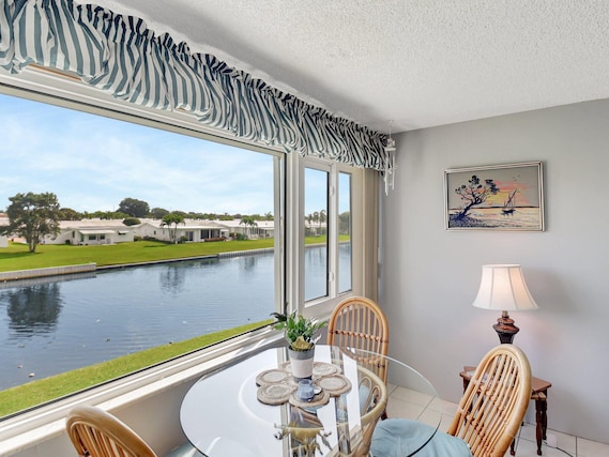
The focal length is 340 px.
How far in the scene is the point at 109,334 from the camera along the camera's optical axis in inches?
63.5

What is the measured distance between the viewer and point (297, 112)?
7.37ft

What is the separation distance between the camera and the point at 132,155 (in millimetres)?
1706

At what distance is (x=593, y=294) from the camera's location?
95.2 inches

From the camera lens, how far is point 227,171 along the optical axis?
2232 millimetres

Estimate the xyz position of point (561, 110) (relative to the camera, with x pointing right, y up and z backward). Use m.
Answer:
(1.89, 0.87, -2.53)

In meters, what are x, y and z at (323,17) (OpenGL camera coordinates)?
(0.08, 0.89, -1.43)

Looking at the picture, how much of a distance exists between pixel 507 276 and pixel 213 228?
206 cm

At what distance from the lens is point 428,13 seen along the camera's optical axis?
1410 millimetres

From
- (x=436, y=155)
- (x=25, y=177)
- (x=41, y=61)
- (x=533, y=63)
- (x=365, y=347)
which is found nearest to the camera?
(x=41, y=61)

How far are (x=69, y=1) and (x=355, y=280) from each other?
2.77 metres

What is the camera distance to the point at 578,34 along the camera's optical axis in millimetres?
1575

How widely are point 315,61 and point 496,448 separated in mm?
1936

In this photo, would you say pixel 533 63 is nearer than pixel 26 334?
No

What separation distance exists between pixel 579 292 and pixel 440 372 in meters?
1.25

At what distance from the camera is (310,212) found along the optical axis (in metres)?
2.84

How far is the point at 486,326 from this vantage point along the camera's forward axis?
2.82 metres

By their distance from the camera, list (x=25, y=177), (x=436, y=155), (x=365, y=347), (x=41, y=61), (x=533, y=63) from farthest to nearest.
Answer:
1. (x=436, y=155)
2. (x=365, y=347)
3. (x=533, y=63)
4. (x=25, y=177)
5. (x=41, y=61)

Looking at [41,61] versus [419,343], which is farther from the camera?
[419,343]

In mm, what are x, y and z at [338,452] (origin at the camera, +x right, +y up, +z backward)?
(125, -819, -1241)

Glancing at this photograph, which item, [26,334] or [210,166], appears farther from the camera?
[210,166]

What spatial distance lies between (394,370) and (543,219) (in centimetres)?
161

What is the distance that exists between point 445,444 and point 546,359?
150cm
